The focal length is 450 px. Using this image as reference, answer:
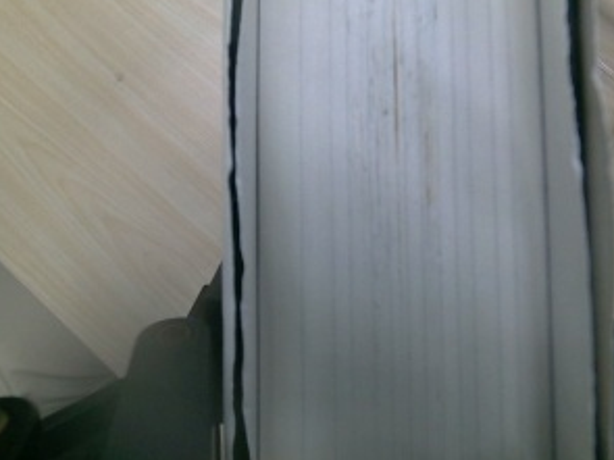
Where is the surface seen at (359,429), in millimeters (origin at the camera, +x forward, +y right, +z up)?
(64, 7, -29)

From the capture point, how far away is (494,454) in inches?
2.43

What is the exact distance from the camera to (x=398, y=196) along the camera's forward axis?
0.210 feet

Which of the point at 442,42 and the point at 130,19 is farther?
the point at 130,19

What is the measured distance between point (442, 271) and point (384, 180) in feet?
0.050

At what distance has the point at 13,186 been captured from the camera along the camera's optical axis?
0.322 metres

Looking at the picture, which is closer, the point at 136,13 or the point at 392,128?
the point at 392,128

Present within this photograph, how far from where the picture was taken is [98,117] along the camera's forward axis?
1.048ft

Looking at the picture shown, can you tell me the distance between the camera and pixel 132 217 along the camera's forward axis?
311 millimetres

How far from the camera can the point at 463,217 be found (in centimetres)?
6.3

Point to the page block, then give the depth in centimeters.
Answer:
[402, 190], 6.4 centimeters

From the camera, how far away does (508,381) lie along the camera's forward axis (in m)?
0.062

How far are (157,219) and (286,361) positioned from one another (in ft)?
0.865

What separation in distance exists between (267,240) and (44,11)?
36.0 centimetres

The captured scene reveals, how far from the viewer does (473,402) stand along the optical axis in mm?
62

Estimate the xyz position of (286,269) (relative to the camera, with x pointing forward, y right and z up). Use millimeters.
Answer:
(66, -3, -6)

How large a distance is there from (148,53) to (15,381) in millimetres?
278
